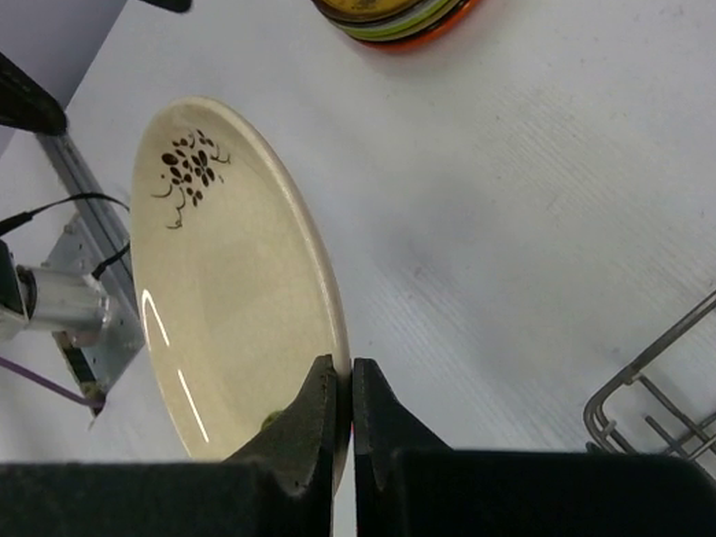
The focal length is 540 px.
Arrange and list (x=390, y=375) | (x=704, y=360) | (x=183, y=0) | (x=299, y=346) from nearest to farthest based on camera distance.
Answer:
1. (x=299, y=346)
2. (x=183, y=0)
3. (x=704, y=360)
4. (x=390, y=375)

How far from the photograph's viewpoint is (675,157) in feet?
1.07

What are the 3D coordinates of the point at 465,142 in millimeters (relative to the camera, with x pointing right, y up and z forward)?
(78, 91, 394)

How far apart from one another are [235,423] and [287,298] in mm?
65

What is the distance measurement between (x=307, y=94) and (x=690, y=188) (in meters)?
0.30

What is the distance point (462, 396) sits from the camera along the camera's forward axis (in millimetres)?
373

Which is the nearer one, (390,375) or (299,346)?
(299,346)

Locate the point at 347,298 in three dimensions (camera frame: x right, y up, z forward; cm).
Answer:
(-0.8, -2.4, 43.0)

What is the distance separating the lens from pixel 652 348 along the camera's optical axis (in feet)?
1.05

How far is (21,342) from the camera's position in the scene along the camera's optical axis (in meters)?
0.66

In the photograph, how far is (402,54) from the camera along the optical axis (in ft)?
1.41

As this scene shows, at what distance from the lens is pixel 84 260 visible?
1.964 feet

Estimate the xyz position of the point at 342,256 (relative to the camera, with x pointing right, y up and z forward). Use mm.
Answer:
(-13, 10, 436)

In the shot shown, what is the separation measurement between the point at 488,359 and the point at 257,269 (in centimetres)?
22.8

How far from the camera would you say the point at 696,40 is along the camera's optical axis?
1.072 feet

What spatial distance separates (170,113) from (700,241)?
0.29 m

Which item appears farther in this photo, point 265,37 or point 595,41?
point 265,37

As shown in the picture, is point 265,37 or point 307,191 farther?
point 265,37

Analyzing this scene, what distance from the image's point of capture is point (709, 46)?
323 mm

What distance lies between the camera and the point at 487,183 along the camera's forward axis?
1.254 feet

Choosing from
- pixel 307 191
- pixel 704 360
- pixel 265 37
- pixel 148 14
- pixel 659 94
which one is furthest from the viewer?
pixel 148 14

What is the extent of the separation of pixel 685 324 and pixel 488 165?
16.0 centimetres

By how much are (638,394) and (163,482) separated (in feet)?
1.13
